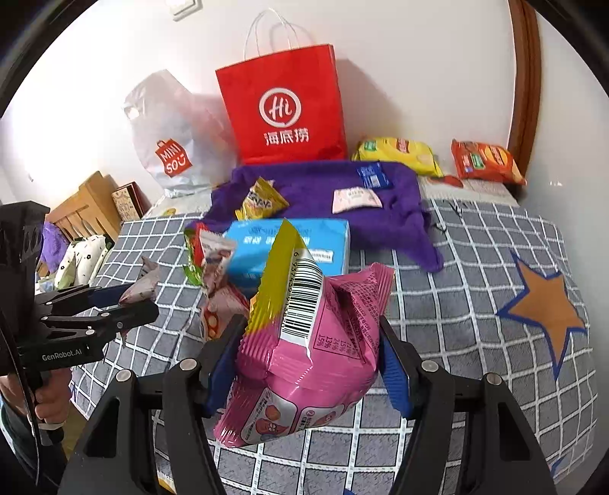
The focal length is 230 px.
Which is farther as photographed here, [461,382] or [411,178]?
[411,178]

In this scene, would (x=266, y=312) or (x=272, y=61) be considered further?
(x=272, y=61)

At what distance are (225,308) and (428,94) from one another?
58.0 centimetres

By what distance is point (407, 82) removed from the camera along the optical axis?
38.1cm

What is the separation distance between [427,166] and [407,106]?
166 mm

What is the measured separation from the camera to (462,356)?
186 millimetres

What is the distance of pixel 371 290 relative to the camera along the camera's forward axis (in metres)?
0.12

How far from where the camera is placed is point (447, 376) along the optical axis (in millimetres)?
66

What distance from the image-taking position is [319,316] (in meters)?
0.09

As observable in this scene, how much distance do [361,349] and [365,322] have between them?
13mm

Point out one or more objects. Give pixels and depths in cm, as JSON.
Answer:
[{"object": "pink puffed packet", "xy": [305, 362], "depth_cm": 8.4}]

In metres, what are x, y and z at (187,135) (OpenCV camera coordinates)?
(-0.261, -0.264, 0.400)

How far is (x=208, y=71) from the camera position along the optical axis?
1.317ft

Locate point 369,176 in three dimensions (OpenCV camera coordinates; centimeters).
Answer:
(10.8, -15.0, 39.7)

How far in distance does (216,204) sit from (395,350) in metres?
0.39

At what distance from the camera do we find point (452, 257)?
10.57 inches

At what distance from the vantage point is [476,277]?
24.4 cm

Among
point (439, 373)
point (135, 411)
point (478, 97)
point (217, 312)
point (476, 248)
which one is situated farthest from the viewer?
point (478, 97)
